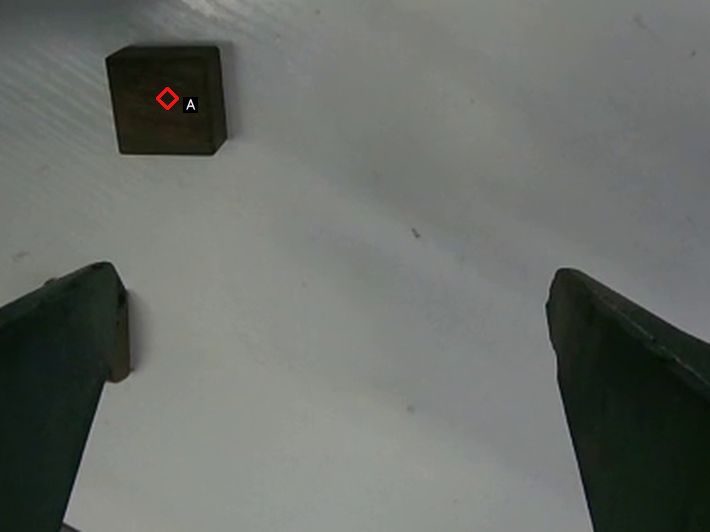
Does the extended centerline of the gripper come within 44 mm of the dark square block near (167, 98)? no
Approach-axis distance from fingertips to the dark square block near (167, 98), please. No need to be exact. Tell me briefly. Something like 77 mm.
